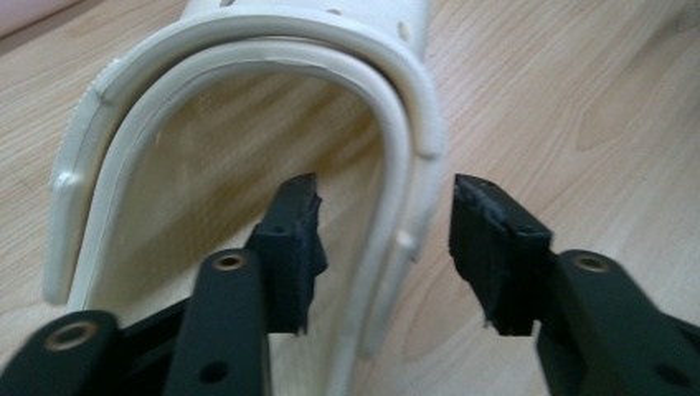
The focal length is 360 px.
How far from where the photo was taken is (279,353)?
0.478ft

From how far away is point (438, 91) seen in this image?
0.645ft

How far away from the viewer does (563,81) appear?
8.28 inches

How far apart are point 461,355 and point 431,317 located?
0.066 ft

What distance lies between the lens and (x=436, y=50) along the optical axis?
205 mm

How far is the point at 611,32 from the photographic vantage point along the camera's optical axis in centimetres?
22.8

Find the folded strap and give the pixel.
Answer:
(388, 205)

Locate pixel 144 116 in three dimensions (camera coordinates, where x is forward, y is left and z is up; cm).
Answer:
(9.1, 5.2, 2.1)

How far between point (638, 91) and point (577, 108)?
0.047 metres

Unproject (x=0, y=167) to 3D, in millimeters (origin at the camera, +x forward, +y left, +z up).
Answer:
(154, 151, 13)

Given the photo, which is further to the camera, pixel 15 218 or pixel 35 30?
pixel 35 30

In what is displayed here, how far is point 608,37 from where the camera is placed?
0.226m

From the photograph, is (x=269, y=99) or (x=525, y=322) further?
(x=269, y=99)

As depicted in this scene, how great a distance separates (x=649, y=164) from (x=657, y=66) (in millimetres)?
72

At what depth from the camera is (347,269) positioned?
0.161 meters

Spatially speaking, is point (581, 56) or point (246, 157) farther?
point (581, 56)

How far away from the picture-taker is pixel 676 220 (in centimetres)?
19.1

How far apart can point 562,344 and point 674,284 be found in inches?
6.61
